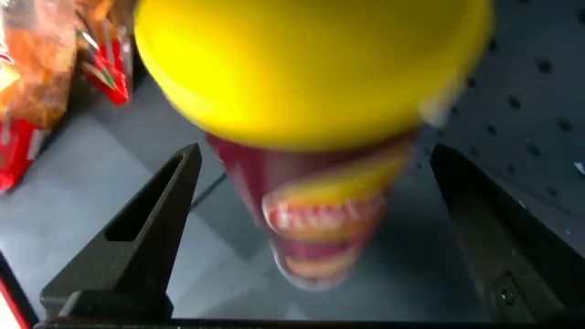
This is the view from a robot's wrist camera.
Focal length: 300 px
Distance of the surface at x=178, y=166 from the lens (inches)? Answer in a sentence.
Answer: I'd say 4.1 inches.
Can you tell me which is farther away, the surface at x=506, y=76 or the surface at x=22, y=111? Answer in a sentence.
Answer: That's the surface at x=22, y=111.
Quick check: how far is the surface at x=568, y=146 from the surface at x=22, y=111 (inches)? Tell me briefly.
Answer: Straight line: 16.9 inches.
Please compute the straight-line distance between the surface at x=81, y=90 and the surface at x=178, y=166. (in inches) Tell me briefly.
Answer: Straight line: 13.4 inches.
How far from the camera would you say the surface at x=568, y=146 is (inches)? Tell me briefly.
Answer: Close to 6.6 inches.
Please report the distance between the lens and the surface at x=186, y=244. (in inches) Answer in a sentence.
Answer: That's 9.9 inches.
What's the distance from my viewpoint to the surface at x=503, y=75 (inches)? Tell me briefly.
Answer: Approximately 6.5 inches.
